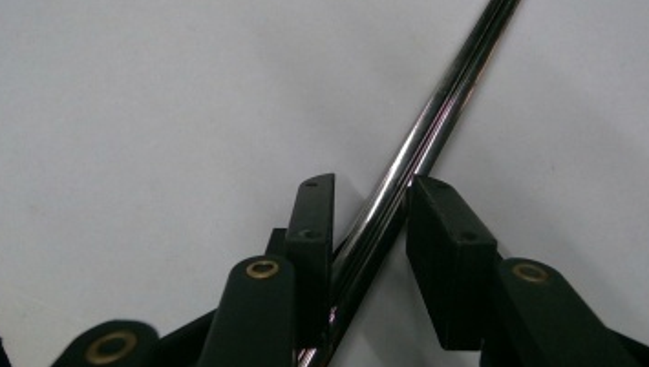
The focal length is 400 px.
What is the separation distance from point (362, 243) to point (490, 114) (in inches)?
2.19

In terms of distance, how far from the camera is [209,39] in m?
0.134

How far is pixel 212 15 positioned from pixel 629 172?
13.9 centimetres

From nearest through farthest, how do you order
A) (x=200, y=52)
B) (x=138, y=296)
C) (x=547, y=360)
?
(x=547, y=360) → (x=138, y=296) → (x=200, y=52)

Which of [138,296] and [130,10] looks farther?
[130,10]

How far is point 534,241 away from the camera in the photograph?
10.7 centimetres

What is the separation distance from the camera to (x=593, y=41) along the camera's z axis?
0.405 ft

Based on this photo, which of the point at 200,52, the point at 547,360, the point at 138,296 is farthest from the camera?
the point at 200,52

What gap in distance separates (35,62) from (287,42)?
0.087 meters

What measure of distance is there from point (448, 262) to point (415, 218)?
0.019m

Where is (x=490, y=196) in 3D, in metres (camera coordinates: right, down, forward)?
(0.047, 0.004, 0.111)

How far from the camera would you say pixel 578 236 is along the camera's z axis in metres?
0.106

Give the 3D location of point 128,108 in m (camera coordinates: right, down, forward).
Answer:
(-0.063, -0.024, 0.128)

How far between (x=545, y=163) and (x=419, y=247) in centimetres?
5.6

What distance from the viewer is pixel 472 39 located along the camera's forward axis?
12.7cm

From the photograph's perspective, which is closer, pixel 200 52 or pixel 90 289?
pixel 90 289

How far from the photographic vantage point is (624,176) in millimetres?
110

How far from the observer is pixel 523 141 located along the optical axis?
0.115 metres

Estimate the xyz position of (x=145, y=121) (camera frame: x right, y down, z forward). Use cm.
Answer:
(-5.7, -2.0, 12.6)

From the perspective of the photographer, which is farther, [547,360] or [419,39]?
[419,39]

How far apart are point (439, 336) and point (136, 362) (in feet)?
0.169

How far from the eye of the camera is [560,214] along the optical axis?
10.8cm

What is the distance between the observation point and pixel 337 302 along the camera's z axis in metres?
0.106
